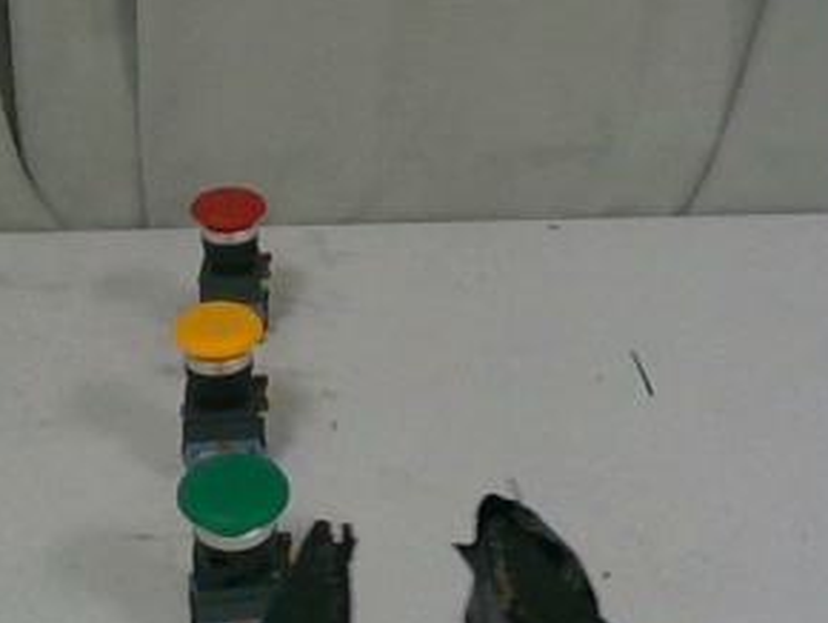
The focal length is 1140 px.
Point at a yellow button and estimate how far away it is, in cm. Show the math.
Position in the image: (215, 330)
Edge pixels: (175, 331), (264, 331)
Apparent size = 264 - 175 = 89 px
Actual size ~ 3.7 cm
Distance = focal length * actual size / apparent size = 1140 * 3.7 / 89 = 47.4 cm
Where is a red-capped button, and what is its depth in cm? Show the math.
Position in the image: (226, 207)
Edge pixels: (192, 210), (264, 210)
Apparent size = 264 - 192 = 72 px
Actual size ~ 3.6 cm
Distance = focal length * actual size / apparent size = 1140 * 3.6 / 72 = 57.0 cm
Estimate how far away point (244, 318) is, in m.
0.480
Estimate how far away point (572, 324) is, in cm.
60.9
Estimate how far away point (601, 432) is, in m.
0.533
